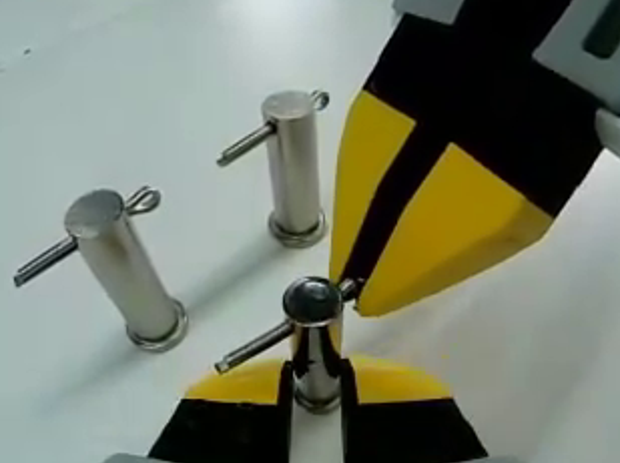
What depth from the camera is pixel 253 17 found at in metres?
0.372

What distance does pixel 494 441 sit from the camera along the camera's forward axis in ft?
0.406

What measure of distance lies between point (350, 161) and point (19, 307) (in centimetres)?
16.1

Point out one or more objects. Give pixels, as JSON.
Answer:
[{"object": "cotter pin", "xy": [251, 345]}]

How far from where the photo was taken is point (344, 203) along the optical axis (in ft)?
0.349

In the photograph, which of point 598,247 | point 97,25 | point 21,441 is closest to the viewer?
point 21,441

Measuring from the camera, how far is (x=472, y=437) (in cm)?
7.3

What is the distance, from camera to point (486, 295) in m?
0.164

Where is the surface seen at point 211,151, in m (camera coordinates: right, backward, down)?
(-0.055, -0.231, -0.044)

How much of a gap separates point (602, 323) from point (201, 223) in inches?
7.37

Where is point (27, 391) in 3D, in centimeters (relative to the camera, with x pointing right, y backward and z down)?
(-11.0, -13.3, 6.8)

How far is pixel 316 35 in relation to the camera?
336 millimetres

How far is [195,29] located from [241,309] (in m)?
0.303

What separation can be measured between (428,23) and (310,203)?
0.314 feet

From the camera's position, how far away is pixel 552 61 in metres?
0.065

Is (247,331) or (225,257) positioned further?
(225,257)

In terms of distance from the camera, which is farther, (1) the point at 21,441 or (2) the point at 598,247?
(2) the point at 598,247

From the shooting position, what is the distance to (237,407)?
0.282 feet
